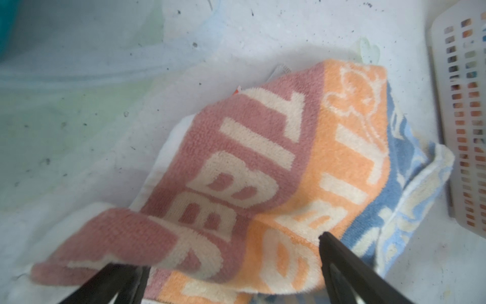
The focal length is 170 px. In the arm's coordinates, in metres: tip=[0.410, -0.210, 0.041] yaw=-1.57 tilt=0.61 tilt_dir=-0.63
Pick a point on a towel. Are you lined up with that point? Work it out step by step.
Towel: at (302, 158)
Going straight down, the gripper lands at: (220, 224)
Offset right in the picture ≈ 0.041 m
Offset up in the picture ≈ 0.044 m
Picture right, in the arm's axes = (cos(yaw), sin(yaw)) = (cos(-1.57), sin(-1.57)) = (0.001, -1.000)
Picture up, in the arm's axes = (-sin(yaw), cos(yaw)) = (1.000, 0.001)
Move = offset right · picture right + offset up · picture up = 0.041 · (0.001, -1.000) + 0.044 · (1.000, 0.001) = (0.044, -0.041) m
Target = tip + move = (0.410, -0.210) + (0.044, -0.041) = (0.454, -0.251) m
Length of the move = √(0.044² + (-0.041)²) = 0.060 m
Lined up (within 0.02 m)? 0.060 ≥ 0.02, so no
